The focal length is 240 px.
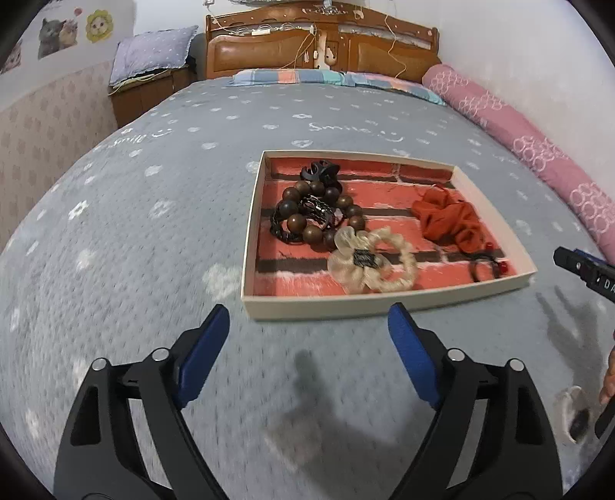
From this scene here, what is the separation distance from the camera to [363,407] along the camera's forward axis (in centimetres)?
13.7

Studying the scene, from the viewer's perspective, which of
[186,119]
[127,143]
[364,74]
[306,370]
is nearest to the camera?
[306,370]

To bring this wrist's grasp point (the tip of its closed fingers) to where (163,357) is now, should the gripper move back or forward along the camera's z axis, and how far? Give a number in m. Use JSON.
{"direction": "back", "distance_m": 0.064}

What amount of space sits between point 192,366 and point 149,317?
0.14 m

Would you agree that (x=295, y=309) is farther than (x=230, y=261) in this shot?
No

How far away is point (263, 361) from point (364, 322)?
87 millimetres

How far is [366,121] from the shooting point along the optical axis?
58.5 centimetres

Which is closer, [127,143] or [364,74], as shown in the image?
[127,143]

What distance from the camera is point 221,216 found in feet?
0.88

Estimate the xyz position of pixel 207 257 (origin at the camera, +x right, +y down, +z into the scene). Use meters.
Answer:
(-0.101, 0.013, 0.224)

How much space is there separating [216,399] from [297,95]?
3.153 ft

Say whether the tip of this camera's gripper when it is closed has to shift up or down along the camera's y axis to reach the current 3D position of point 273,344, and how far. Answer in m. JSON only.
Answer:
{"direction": "down", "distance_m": 0.041}

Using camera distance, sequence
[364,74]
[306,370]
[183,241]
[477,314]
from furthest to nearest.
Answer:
[364,74]
[183,241]
[477,314]
[306,370]

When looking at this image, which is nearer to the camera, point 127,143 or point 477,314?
point 477,314

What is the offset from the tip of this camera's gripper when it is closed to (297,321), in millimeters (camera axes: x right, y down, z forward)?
(-8, 27, 54)

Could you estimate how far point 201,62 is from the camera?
1.24 meters

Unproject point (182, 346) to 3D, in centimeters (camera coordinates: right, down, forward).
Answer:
(-4.8, 3.9, 7.5)

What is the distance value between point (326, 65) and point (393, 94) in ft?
1.96

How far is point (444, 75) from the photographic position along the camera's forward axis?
3.529 feet

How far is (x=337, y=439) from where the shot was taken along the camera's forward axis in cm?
12.1

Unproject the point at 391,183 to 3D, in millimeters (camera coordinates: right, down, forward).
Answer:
(127, -94, 338)

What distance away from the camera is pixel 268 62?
4.085 ft

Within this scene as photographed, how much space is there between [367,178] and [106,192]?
0.45m

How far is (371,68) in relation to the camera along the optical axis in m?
1.29

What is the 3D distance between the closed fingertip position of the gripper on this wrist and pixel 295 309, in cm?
4.2

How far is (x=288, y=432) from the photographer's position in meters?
0.12

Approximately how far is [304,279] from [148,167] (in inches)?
14.78
